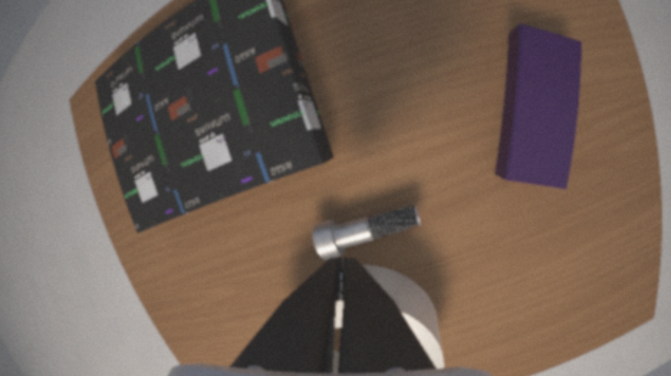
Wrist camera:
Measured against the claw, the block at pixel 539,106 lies right.
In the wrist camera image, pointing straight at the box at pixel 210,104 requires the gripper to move up.
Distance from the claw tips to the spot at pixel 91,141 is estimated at eleven inches.
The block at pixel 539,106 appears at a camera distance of six inches.
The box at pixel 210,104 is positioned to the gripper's left.
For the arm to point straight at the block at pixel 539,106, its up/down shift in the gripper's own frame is three inches up.
